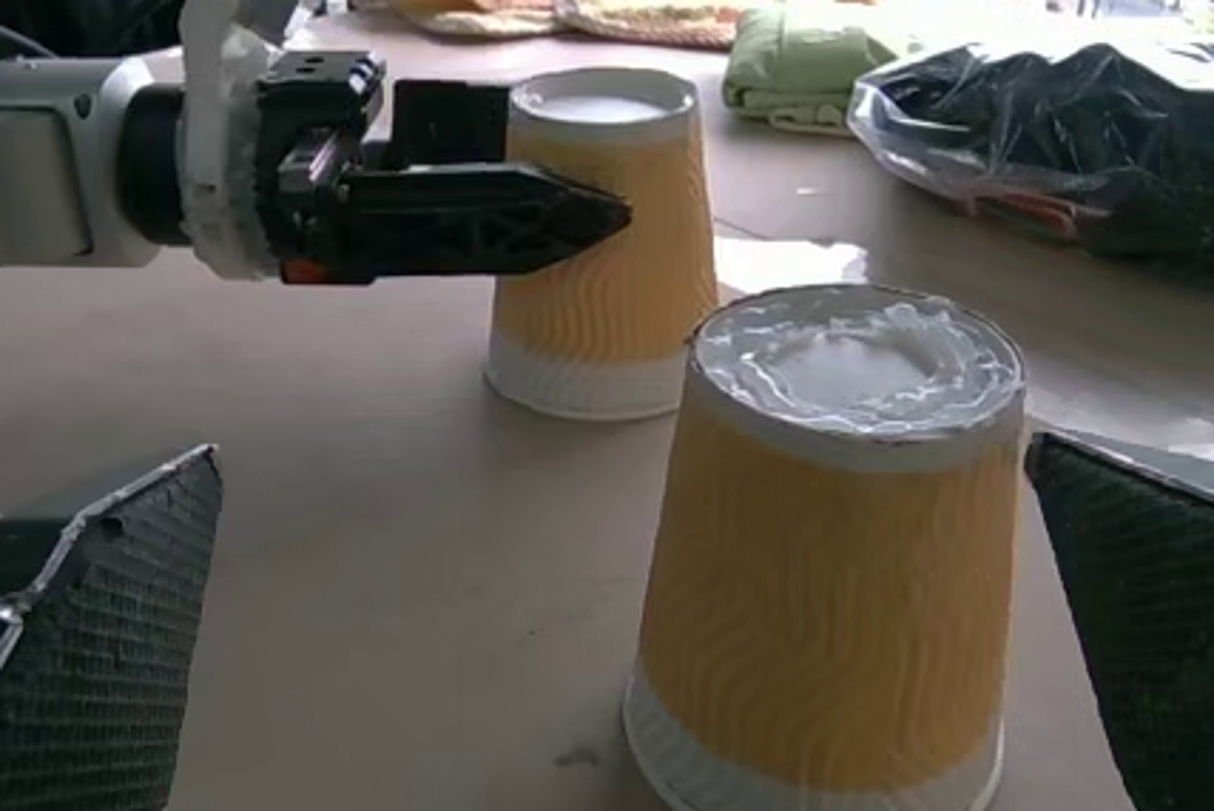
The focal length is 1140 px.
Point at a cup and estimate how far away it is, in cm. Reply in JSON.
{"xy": [592, 331], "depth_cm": 31.8}
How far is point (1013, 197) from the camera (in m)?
0.407
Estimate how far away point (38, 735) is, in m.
0.067
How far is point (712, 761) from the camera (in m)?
0.208
